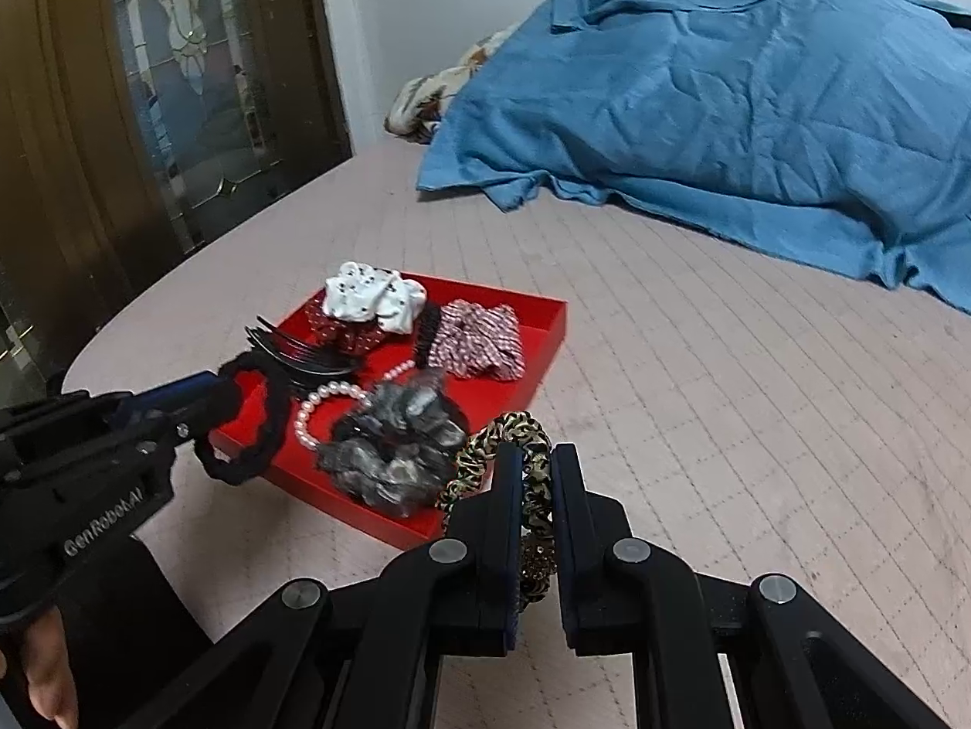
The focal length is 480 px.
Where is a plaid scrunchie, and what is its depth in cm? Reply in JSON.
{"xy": [478, 341], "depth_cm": 36.1}
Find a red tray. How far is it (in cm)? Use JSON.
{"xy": [289, 474], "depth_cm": 26.4}
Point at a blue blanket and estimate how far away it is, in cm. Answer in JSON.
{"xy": [847, 125], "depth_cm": 43.7}
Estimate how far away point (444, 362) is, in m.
0.37
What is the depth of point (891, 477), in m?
0.26
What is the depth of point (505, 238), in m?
0.57
